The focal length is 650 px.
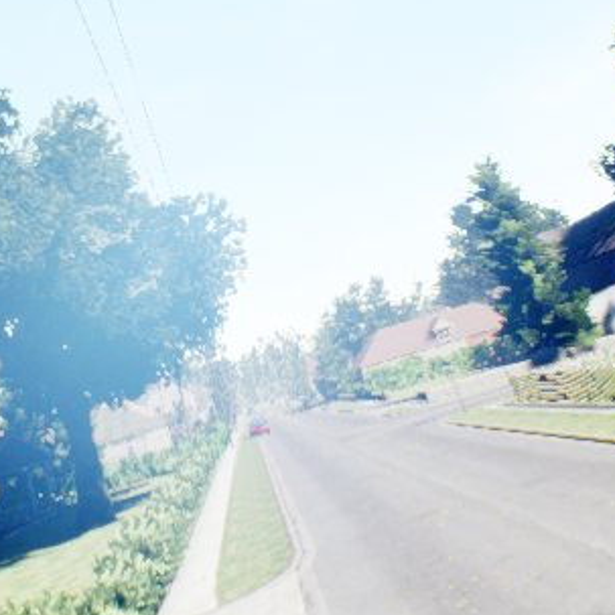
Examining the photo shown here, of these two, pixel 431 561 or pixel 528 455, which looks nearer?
pixel 431 561

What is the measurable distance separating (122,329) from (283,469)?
12.7 meters

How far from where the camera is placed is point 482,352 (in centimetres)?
8165

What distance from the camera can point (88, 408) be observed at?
34321 mm

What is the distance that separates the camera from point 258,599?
1377cm

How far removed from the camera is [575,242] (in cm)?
6676

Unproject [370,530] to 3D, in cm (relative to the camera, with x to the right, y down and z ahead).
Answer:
(133, 517, 1710)

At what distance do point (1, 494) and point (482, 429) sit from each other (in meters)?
41.8

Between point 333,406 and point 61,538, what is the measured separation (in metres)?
50.7

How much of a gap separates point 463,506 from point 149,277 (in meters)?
16.3

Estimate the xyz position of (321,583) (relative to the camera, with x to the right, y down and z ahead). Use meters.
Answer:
(0.12, 5.20, 13.85)

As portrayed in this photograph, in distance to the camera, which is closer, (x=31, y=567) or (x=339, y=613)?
(x=339, y=613)

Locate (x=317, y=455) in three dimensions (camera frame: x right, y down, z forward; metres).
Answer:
(0.20, 7.37, 35.99)

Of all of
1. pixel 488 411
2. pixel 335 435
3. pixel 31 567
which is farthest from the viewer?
pixel 335 435

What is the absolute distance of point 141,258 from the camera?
28.7m

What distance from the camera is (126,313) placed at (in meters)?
25.1

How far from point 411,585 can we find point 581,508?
13.2ft

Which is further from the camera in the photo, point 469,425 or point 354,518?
point 469,425

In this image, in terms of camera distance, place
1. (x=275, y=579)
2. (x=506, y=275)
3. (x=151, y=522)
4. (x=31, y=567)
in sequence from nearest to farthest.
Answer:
1. (x=275, y=579)
2. (x=151, y=522)
3. (x=31, y=567)
4. (x=506, y=275)

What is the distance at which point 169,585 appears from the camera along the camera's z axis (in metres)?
16.0

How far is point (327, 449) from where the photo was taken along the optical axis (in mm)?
37470

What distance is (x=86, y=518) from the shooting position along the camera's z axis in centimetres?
3268

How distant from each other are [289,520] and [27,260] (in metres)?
12.4
